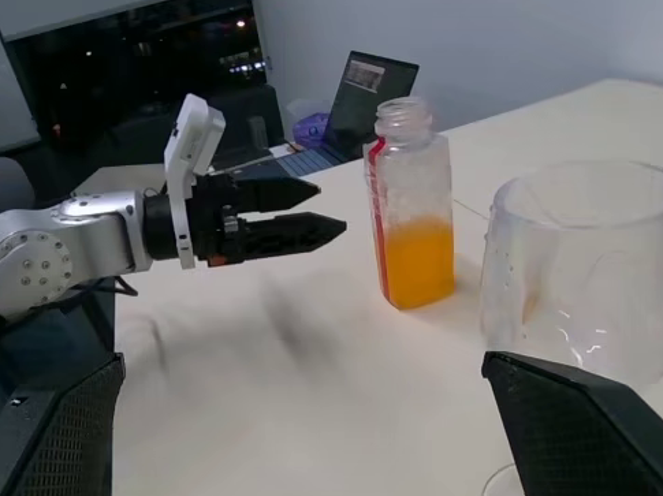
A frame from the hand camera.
**Question:** Jaw opening for the bottle?
[A] 12 centimetres
[B] 6 centimetres
**Answer:** [B] 6 centimetres

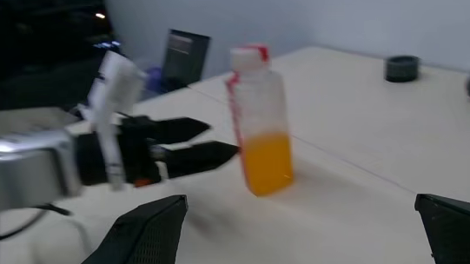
**Question:** Jaw opening for the white cap?
[A] 4 centimetres
[B] 2 centimetres
**Answer:** [B] 2 centimetres

